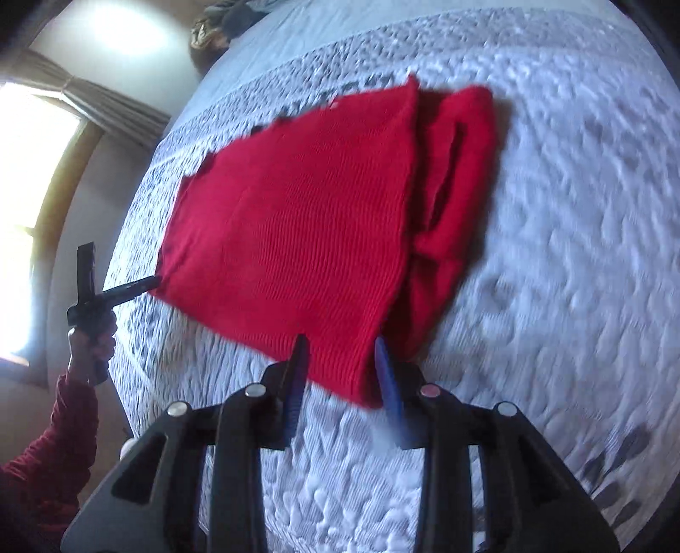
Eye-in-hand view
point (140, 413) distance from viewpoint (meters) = 0.324
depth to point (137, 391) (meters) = 0.338
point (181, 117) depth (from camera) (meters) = 0.703
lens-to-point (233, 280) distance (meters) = 0.239
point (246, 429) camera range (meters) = 0.060
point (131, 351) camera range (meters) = 0.376
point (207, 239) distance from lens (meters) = 0.293
